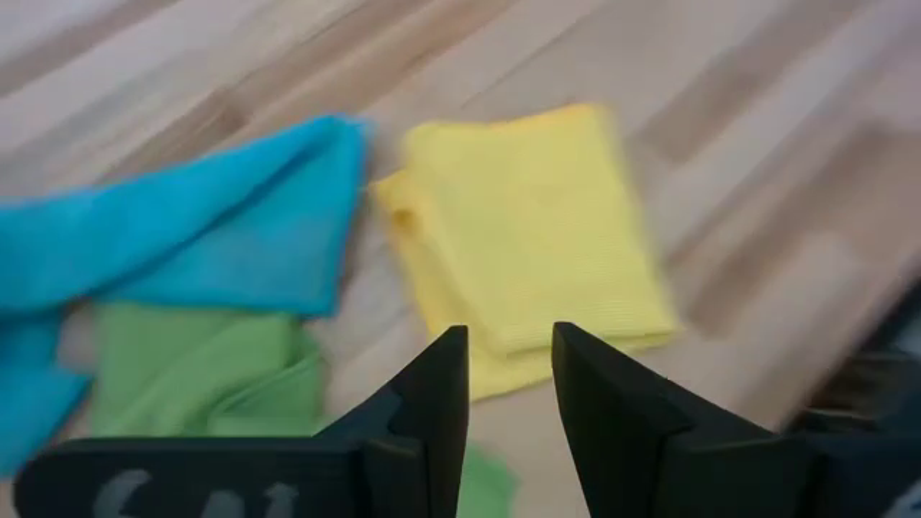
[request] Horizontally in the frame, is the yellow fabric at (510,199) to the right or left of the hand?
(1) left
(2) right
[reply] (2)
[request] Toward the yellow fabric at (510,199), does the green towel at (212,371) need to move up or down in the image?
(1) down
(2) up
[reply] (2)
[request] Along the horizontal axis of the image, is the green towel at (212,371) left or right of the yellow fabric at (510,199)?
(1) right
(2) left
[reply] (2)
